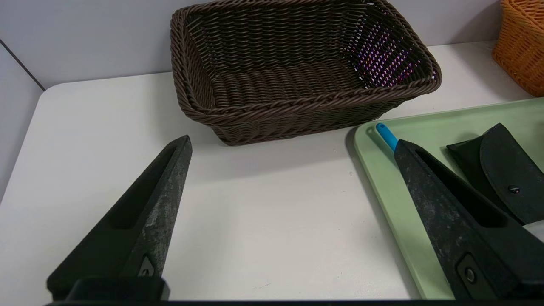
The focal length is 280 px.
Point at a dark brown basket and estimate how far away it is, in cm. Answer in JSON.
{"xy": [297, 72], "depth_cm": 43.2}
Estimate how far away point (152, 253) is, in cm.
7.8
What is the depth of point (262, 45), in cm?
41.0
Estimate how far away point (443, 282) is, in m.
0.276
